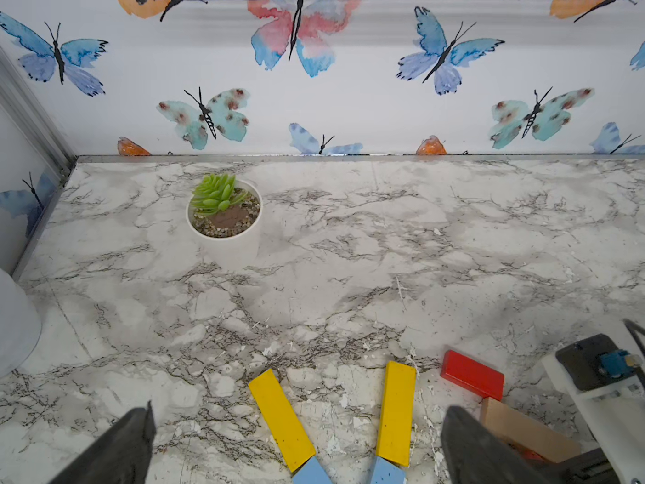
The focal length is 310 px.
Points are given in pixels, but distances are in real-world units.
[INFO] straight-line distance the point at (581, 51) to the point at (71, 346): 79.0 cm
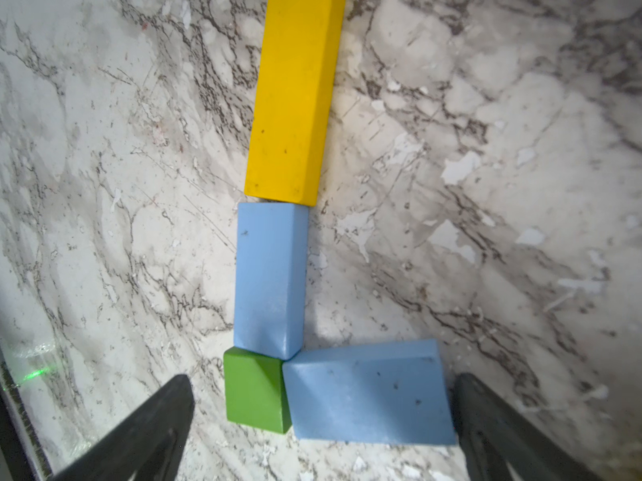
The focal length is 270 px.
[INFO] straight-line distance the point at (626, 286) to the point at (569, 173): 3.5 cm
